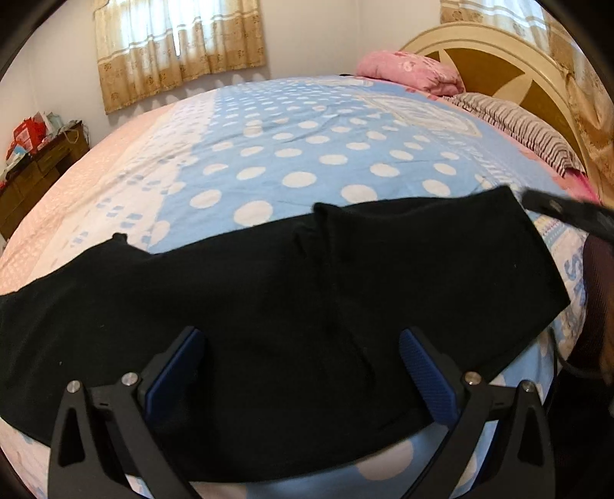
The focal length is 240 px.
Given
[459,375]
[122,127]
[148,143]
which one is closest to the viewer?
[459,375]

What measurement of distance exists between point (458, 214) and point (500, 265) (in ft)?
0.170

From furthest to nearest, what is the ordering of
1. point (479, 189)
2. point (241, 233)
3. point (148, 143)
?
point (148, 143)
point (479, 189)
point (241, 233)

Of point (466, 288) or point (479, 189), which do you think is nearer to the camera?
point (466, 288)

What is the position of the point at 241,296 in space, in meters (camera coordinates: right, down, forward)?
(-0.030, 0.018, 0.117)

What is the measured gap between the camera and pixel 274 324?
0.111 m

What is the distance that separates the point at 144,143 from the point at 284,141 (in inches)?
14.19

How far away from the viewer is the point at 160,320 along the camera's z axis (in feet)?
0.366

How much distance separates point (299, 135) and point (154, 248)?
0.247 metres

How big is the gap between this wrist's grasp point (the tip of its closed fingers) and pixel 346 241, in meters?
0.055

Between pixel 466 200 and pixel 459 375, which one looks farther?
pixel 466 200

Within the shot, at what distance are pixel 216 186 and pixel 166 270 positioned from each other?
0.407ft

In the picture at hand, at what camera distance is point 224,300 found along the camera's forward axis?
116 millimetres

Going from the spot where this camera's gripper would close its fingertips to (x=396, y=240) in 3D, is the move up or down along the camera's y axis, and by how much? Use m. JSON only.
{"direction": "up", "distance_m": 0.048}

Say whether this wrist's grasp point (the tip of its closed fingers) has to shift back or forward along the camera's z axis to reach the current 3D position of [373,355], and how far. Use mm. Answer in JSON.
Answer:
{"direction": "back", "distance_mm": 29}

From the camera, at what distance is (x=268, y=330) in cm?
10.9

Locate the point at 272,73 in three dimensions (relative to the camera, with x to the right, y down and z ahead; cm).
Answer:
(-25.2, -170.7, 161.7)

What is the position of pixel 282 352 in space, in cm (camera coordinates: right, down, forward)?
(-0.8, 4.2, 10.4)

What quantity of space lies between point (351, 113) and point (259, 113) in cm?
19.2

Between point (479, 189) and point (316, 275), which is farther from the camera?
point (479, 189)

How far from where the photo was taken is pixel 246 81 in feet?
5.323

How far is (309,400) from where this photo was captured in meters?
0.091

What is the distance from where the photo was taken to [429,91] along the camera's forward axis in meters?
0.732

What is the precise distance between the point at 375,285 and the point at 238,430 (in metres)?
0.100

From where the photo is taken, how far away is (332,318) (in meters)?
0.114

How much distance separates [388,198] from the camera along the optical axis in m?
0.188

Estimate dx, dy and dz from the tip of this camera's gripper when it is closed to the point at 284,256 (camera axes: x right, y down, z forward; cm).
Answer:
(-0.8, -3.8, 0.2)
